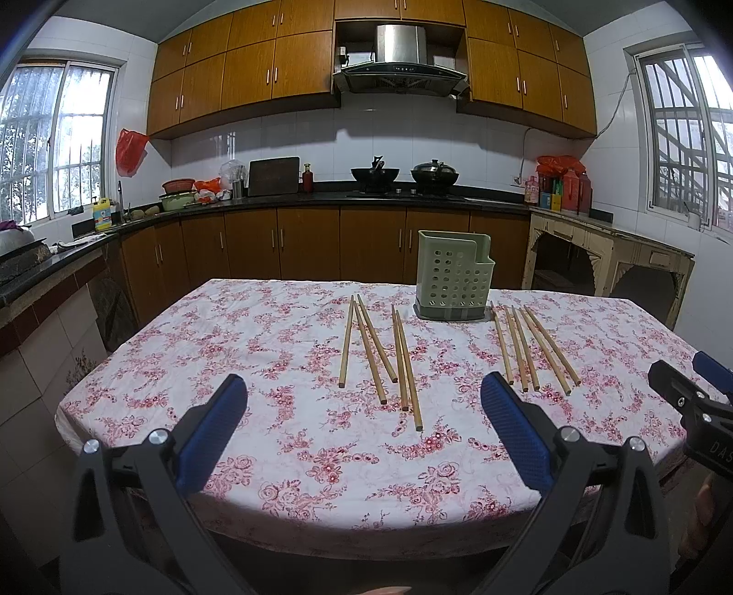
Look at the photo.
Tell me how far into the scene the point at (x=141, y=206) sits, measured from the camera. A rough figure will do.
66 in

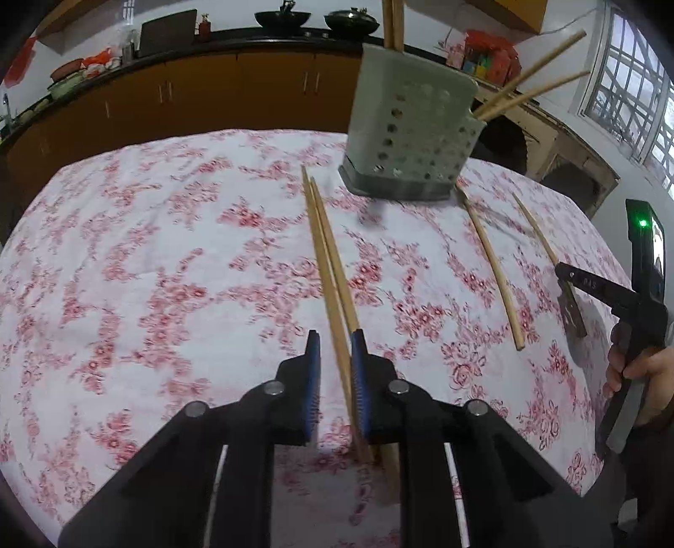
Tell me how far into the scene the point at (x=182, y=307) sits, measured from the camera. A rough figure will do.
6 in

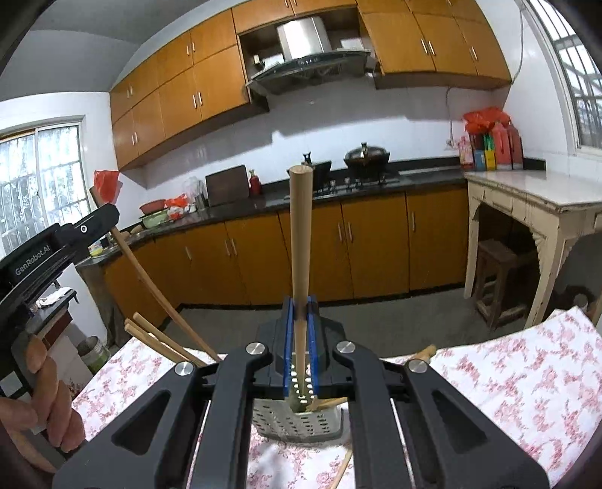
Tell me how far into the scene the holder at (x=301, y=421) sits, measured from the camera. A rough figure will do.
8 in

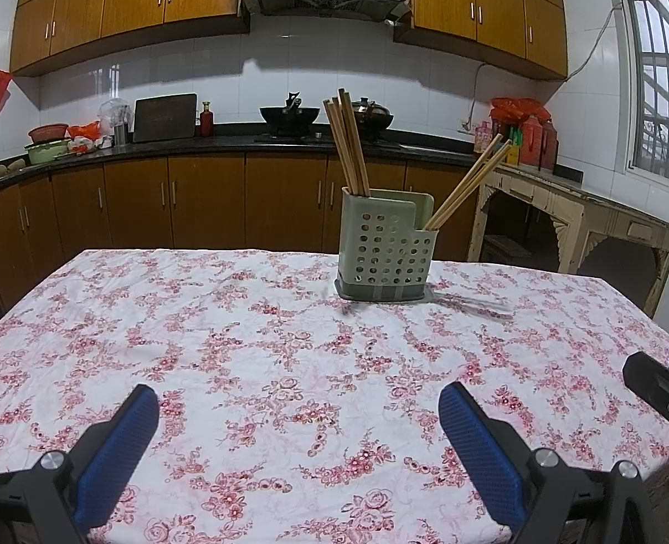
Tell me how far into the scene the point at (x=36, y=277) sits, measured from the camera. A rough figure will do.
50 in

